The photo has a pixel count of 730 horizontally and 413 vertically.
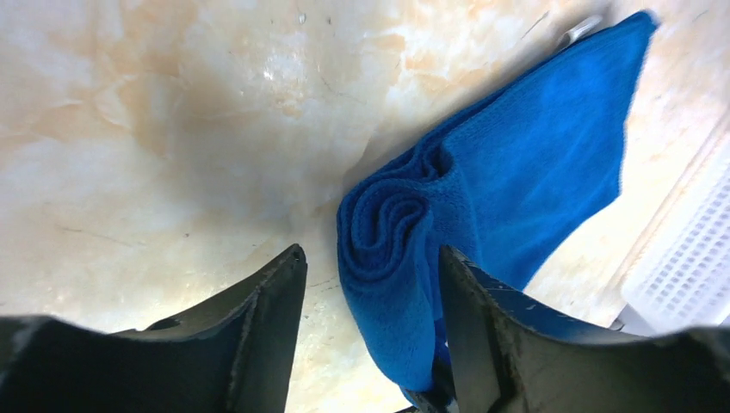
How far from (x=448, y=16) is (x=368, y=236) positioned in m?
0.09

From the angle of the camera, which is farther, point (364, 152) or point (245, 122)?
point (364, 152)

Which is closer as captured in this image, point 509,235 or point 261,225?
point 261,225

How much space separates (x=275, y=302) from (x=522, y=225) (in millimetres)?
179

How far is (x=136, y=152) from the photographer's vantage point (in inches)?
4.21

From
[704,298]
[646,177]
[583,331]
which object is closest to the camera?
[583,331]

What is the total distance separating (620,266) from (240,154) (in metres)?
0.52

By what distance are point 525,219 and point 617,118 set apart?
0.285 feet

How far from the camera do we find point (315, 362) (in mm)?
207

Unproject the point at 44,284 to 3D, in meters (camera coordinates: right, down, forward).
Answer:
(-0.098, 0.023, 0.110)

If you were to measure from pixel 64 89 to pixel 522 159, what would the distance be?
192mm

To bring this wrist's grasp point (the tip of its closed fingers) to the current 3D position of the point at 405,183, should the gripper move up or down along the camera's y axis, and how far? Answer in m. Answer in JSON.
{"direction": "up", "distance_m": 0.029}

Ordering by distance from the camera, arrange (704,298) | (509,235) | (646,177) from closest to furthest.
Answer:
(509,235) → (646,177) → (704,298)

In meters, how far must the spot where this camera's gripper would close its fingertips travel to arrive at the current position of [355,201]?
0.02

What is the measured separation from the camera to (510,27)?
6.57 inches

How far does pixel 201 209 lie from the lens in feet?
0.41

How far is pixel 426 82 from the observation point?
155 millimetres

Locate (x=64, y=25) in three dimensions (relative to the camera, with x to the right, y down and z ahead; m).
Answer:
(-0.072, -0.042, 0.086)

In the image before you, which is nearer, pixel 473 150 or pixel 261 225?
pixel 261 225

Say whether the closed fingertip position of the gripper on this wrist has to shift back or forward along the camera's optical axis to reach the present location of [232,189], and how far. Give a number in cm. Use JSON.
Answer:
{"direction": "back", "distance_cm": 2.0}

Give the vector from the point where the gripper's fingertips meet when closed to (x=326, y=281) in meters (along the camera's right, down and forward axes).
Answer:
(-0.021, 0.017, 0.030)

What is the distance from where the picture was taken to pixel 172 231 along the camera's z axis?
12.4cm

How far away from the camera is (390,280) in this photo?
5.76 inches

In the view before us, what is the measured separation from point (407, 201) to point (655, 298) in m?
0.51

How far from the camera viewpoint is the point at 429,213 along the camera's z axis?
0.16m

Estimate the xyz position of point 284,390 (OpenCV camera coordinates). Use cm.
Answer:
(-2.6, 5.6, 11.3)

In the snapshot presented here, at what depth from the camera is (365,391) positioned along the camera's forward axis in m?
0.26
